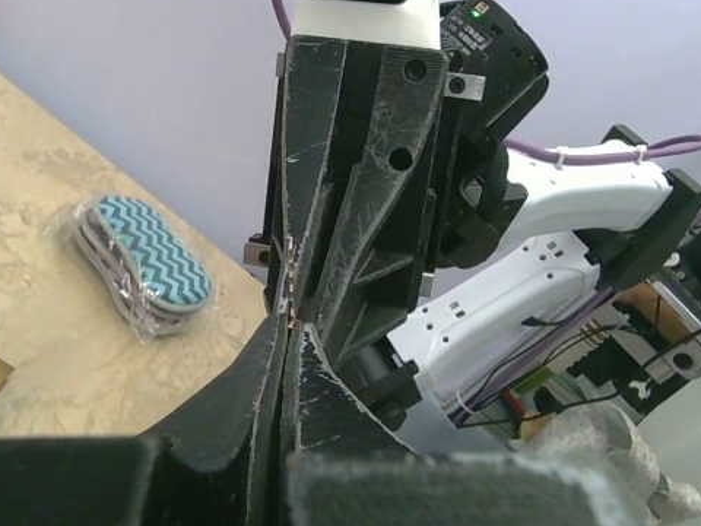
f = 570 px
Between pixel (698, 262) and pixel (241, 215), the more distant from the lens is pixel (698, 262).
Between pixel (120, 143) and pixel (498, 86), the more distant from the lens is pixel (120, 143).
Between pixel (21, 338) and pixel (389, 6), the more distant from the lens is pixel (21, 338).
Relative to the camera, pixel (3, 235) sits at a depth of 0.50 m.
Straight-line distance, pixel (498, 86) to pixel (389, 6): 0.09 m.
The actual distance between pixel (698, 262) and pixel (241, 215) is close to 1.13 m.
